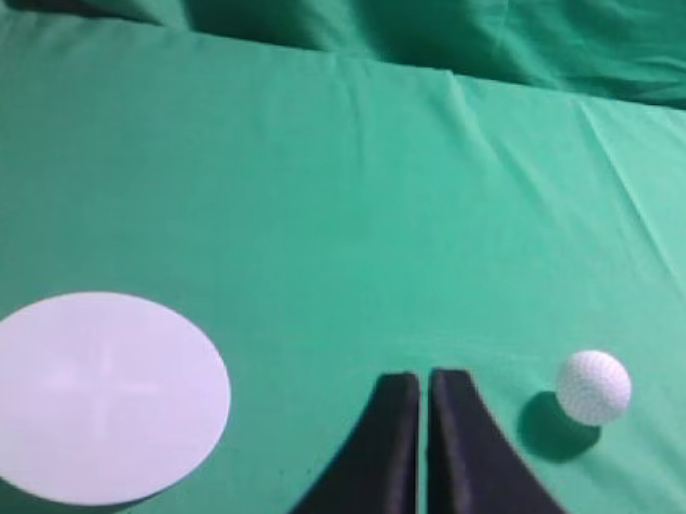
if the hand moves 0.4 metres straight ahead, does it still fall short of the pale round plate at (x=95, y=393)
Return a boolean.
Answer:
False
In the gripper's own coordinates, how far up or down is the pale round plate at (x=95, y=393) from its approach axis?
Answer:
Down by 13.3 centimetres.
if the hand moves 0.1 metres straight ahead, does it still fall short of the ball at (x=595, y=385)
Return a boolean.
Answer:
True
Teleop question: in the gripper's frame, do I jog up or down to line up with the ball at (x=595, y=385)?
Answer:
Down.
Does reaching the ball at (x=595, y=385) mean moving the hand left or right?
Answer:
Right.
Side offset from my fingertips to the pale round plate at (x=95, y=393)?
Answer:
Left by 15.5 centimetres.
